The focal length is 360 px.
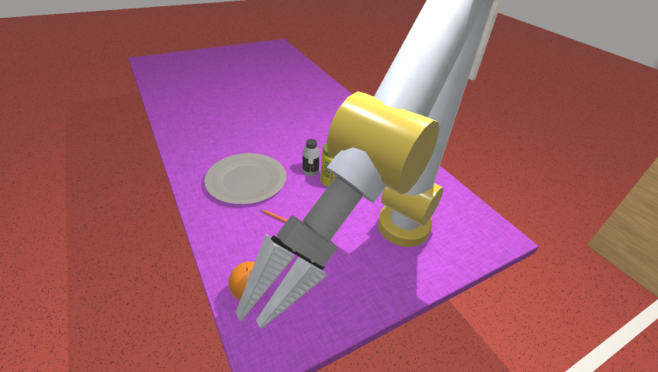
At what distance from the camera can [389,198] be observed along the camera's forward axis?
0.82 meters

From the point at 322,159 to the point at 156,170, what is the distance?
1390mm

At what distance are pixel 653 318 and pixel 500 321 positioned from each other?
2.808 feet

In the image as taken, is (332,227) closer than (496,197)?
Yes

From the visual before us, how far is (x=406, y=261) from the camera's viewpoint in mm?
827

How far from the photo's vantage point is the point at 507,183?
6.833ft

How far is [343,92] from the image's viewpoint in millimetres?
1461

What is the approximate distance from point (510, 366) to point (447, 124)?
106.3 centimetres

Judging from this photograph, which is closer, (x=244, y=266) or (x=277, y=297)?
(x=277, y=297)

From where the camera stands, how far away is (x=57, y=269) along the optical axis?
4.850 ft

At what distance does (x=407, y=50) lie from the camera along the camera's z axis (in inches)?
18.21

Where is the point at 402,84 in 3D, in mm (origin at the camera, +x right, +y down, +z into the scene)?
(90, -125, 443)

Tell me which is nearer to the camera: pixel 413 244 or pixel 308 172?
pixel 413 244

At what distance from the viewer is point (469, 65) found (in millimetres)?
605

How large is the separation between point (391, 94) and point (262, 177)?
0.64 m

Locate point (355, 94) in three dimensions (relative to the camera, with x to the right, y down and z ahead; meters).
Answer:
(0.034, -0.117, 0.457)

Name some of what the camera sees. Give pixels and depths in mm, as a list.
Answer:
- bottle (310, 158): 1000 mm
- plate (245, 178): 1011 mm

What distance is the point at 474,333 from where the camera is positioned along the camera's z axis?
136.8 cm
